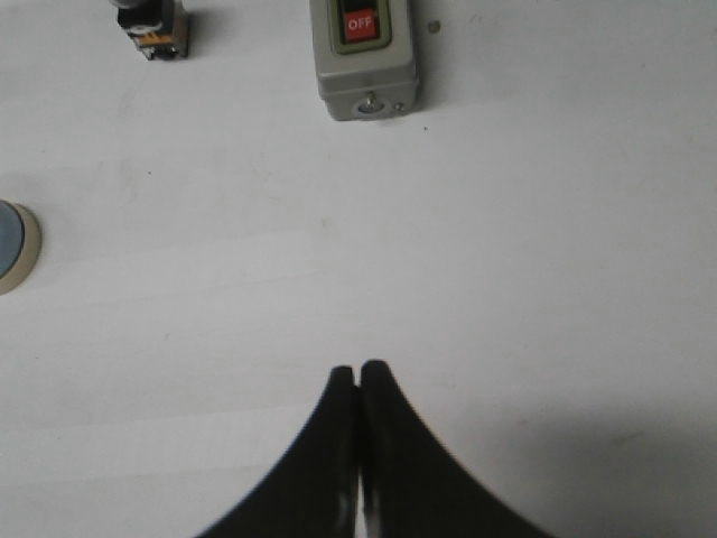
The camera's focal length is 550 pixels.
From the viewpoint of this photo, pixel 198,127 is 37 centimeters away.
From the viewpoint of this photo, pixel 36,407 is 33 centimeters away.
From the viewpoint of this photo, pixel 603,62 is 35 centimeters away.
From the viewpoint of this photo, pixel 27,298 is 35 centimeters away.
From the viewpoint of this photo, pixel 640,112 is 34 centimeters away.
From the viewpoint of this photo, pixel 639,346 is 30 centimeters away.
Relative to the camera, pixel 56,111 sits at a depth of 39 centimeters.
